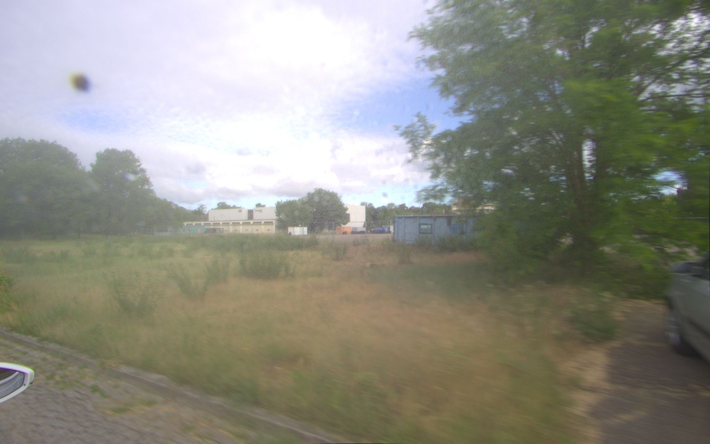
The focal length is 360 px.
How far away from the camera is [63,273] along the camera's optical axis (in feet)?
40.8

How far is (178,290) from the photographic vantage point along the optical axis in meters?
8.86

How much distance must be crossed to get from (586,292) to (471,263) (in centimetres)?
368

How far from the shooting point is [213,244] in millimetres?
22071

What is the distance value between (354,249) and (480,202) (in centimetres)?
1075

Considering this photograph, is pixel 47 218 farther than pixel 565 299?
Yes

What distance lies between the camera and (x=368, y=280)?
8.79 meters

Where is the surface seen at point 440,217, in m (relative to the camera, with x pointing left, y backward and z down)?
(-4.07, -17.27, -0.52)

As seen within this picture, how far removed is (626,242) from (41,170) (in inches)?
2622

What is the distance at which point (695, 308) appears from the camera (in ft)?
11.2

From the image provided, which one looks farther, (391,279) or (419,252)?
(419,252)

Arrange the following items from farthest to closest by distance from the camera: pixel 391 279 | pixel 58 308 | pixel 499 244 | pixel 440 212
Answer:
pixel 440 212, pixel 391 279, pixel 58 308, pixel 499 244

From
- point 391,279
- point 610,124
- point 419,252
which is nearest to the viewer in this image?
point 610,124

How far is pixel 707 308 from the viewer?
10.5ft

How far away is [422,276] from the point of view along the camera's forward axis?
884cm

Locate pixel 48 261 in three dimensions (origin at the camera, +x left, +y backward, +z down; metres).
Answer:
(13.08, -15.47, 1.35)

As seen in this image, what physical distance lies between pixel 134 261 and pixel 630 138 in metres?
16.9

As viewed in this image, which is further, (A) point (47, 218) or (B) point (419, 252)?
(A) point (47, 218)

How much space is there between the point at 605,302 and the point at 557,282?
5.45 feet

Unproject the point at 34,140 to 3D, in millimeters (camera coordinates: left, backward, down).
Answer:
(59742, -67620, -15866)

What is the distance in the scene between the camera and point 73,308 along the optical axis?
6.21m

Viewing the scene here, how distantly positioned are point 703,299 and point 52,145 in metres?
88.0

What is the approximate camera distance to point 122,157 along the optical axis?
1806 inches
